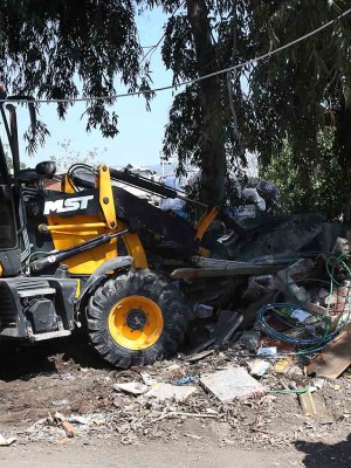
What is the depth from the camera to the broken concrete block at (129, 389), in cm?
581.1
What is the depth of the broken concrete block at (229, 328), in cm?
710.5
